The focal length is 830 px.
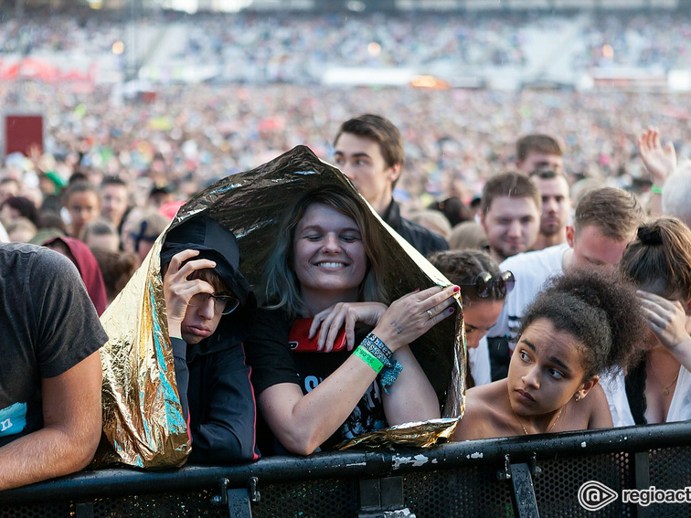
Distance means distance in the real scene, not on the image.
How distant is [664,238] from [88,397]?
5.09 ft

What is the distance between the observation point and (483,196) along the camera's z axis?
4.36 meters

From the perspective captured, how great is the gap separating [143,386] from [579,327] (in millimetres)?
1042

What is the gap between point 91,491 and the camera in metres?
1.58

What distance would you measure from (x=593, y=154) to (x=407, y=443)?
24.5 metres

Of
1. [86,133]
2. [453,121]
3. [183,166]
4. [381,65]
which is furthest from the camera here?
[381,65]

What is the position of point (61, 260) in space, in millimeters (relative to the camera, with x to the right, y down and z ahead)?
(-571, 4, 1682)

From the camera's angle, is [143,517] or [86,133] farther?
[86,133]

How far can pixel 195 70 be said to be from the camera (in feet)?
126

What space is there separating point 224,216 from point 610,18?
44.0 m

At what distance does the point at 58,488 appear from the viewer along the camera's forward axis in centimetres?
157

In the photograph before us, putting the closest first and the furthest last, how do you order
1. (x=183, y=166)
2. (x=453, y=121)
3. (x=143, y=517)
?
1. (x=143, y=517)
2. (x=183, y=166)
3. (x=453, y=121)

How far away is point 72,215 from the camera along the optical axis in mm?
6322

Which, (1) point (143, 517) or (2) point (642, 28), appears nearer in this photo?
(1) point (143, 517)

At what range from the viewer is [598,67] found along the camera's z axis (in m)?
39.8

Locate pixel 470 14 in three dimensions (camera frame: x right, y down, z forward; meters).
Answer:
(6.50, -12.76, 43.15)

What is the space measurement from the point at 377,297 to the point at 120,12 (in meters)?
39.9

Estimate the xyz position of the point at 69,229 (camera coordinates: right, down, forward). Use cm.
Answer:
(-213, -23, 646)

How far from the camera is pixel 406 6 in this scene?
44018mm

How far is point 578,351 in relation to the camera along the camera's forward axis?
201 centimetres

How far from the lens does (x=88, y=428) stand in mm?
1675

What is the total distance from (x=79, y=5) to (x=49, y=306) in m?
40.2

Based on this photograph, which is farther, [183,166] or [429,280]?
[183,166]
